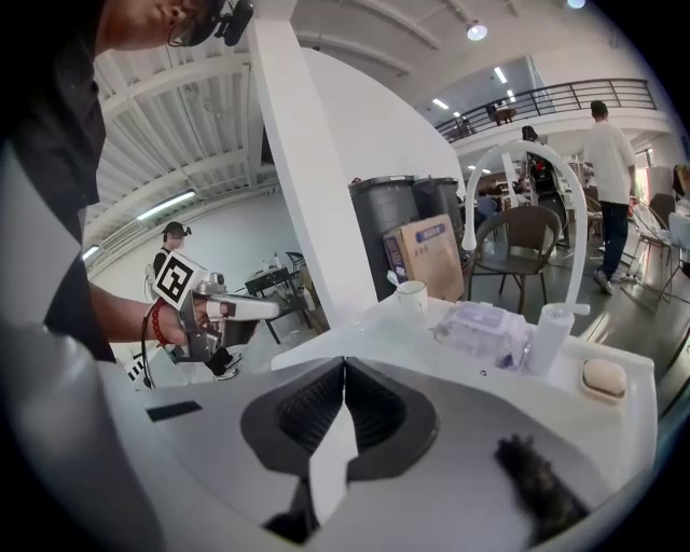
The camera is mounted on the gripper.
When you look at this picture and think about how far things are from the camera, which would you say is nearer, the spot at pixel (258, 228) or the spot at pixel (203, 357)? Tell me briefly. The spot at pixel (203, 357), I think.
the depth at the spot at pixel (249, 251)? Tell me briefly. 342.6cm.
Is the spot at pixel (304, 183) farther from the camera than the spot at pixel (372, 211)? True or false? False.
